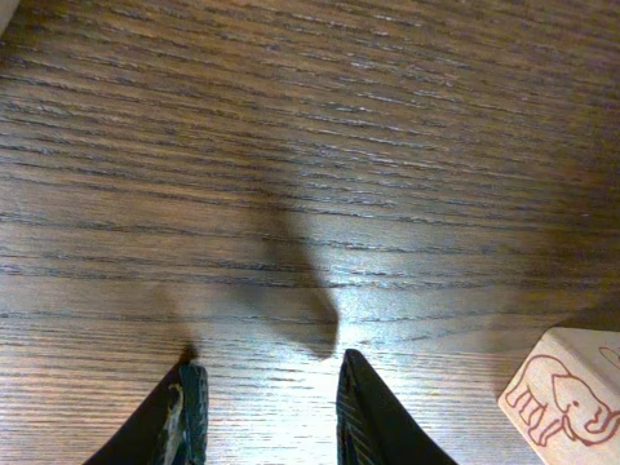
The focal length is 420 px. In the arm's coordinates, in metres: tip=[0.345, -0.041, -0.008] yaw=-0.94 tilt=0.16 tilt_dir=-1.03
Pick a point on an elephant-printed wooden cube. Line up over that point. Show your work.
Elephant-printed wooden cube: at (584, 398)
Where the gripper would land: (249, 367)
Gap right in the image ≈ 0.079 m
Gap up in the image ≈ -0.007 m
Image right, in the arm's axes = (cos(yaw), sin(yaw)) = (cos(-0.94), sin(-0.94)) = (0.590, -0.808)
Image up, in the arm's axes = (-sin(yaw), cos(yaw)) = (0.808, 0.590)
Move = gap right · image right + gap up · image up = 0.079 · (0.590, -0.808) + (-0.007) · (0.808, 0.590) = (0.041, -0.068) m
Goal = tip + move = (0.345, -0.041) + (0.041, -0.068) = (0.386, -0.109) m
Length of the move = √(0.041² + (-0.068)²) = 0.079 m
Lined up to begin with (within 0.02 m)? 0.079 ≥ 0.02, so no
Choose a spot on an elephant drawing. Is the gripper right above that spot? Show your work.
Elephant drawing: at (558, 406)
Where the gripper would land: (249, 367)
Gap right in the image ≈ 0.078 m
Gap up in the image ≈ -0.014 m
Image right, in the arm's axes = (cos(yaw), sin(yaw)) = (cos(-0.94), sin(-0.94)) = (0.590, -0.808)
Image up, in the arm's axes = (-sin(yaw), cos(yaw)) = (0.808, 0.590)
Move = gap right · image right + gap up · image up = 0.078 · (0.590, -0.808) + (-0.014) · (0.808, 0.590) = (0.035, -0.071) m
Goal = tip + move = (0.345, -0.041) + (0.035, -0.071) = (0.380, -0.112) m
Length of the move = √(0.035² + (-0.071)²) = 0.079 m
Lined up (within 0.02 m)? 0.079 ≥ 0.02, so no
